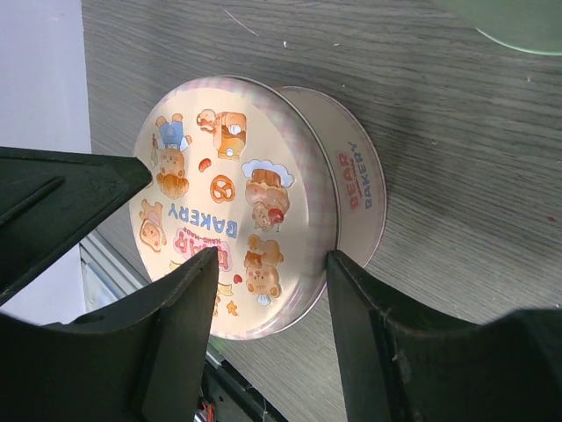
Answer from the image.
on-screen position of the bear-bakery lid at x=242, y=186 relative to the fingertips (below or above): Above.
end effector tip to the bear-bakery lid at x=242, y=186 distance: 0.033 meters.
